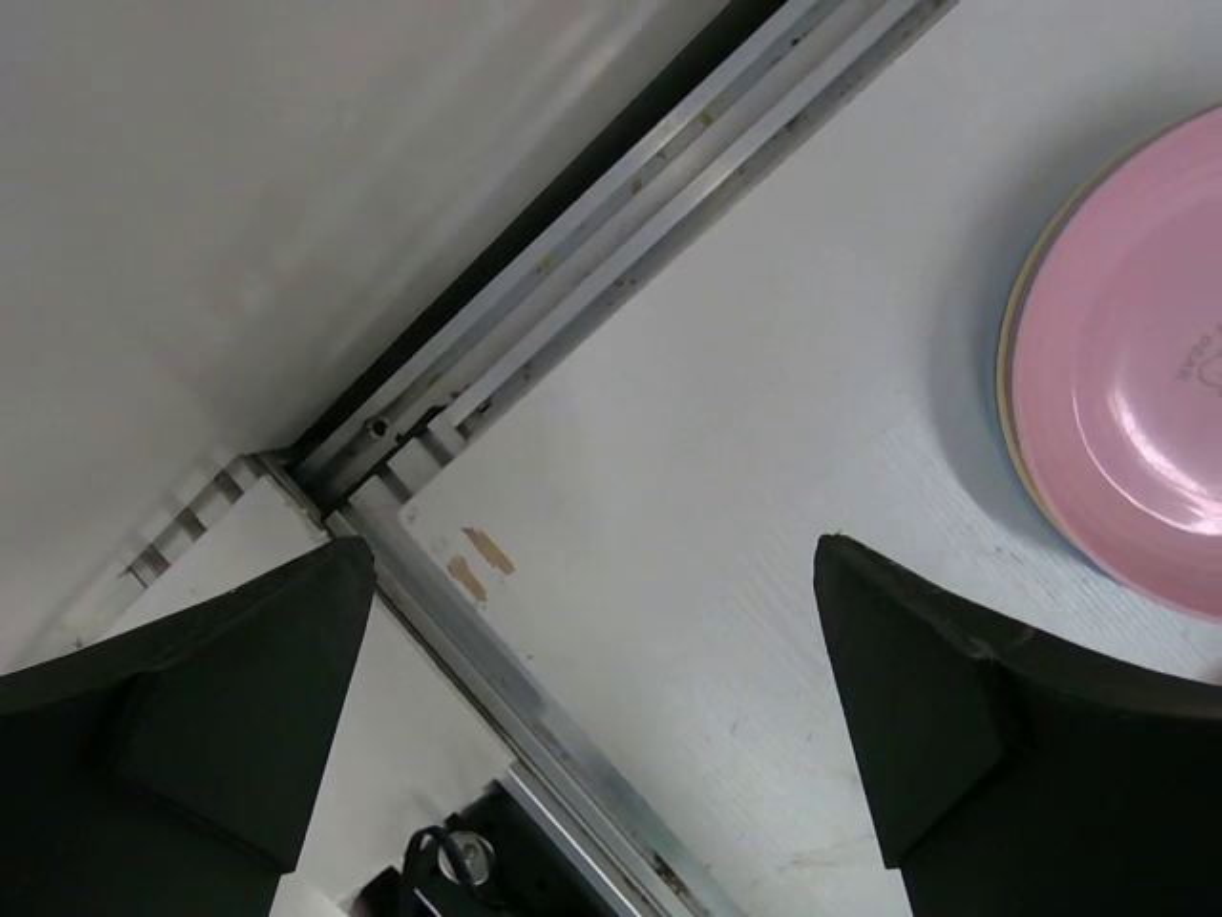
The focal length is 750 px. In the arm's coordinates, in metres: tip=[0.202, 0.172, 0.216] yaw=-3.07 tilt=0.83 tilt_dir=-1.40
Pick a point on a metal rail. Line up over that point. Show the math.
Metal rail: pixel (631, 249)
Spot straight below the gripper: (654, 476)
Gap right in the image ≈ -0.010 m
Gap up in the image ≈ 0.108 m
Image right, in the arm's axes = (cos(yaw), sin(yaw)) = (cos(-3.07), sin(-3.07)) = (-0.997, -0.072)
Image up, in the arm's axes = (-sin(yaw), cos(yaw)) = (0.072, -0.997)
Move = gap right × image right + gap up × image up = -0.010 × (-0.997, -0.072) + 0.108 × (0.072, -0.997) = (0.018, -0.107) m
Target = tip + move = (0.202, 0.172) + (0.018, -0.107) = (0.220, 0.065) m
Length of the move = √(0.018² + (-0.107)²) = 0.109 m
Lined up to begin with (within 0.02 m)? 0.109 ≥ 0.02, so no
